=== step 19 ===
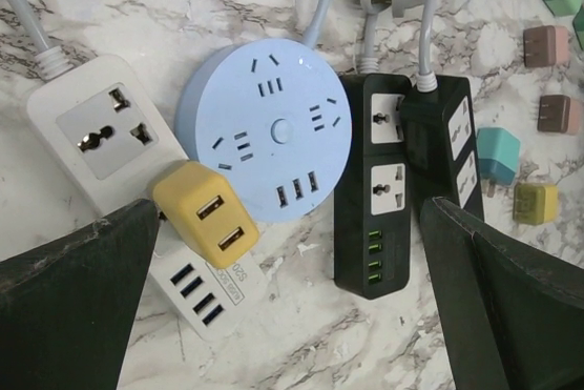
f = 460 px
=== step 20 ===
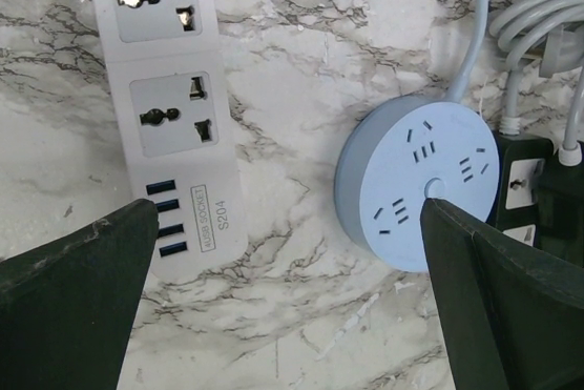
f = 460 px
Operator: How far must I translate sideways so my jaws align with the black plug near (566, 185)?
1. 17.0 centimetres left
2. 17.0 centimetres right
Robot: 2. 17.0 centimetres right
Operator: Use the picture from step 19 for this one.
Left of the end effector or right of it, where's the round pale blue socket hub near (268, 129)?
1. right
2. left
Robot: 2. left
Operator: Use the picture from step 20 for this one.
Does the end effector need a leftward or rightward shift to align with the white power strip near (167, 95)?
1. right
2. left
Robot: 2. left
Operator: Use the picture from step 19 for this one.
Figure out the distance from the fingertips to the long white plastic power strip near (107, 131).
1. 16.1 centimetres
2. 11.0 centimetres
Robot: 2. 11.0 centimetres
